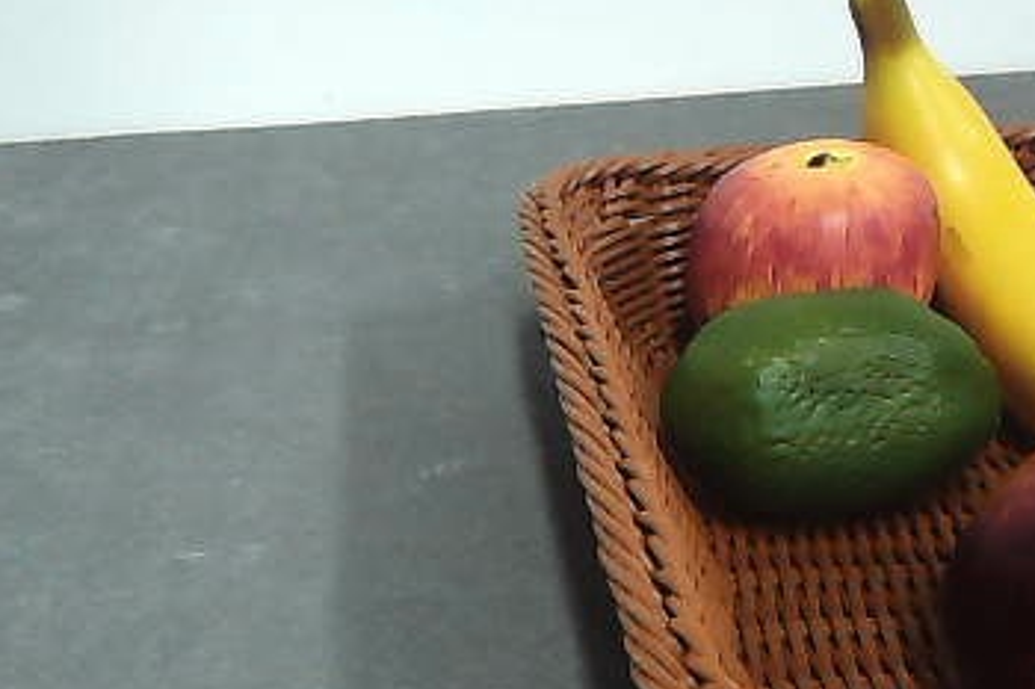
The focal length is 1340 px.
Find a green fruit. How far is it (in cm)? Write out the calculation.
Position in the image: (835, 400)
Opposite edges: (663, 403), (998, 403)
Size in pixels = 998 - 663 = 335 px
Real size ~ 8.0 cm
Depth = focal length * real size / size in pixels = 1340 * 8.0 / 335 = 32.0 cm
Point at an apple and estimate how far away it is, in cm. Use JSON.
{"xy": [823, 214], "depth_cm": 36.3}
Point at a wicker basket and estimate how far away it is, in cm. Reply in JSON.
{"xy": [782, 646], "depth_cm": 30.7}
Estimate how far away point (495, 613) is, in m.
0.34
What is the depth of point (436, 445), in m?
0.42
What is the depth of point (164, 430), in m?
0.44
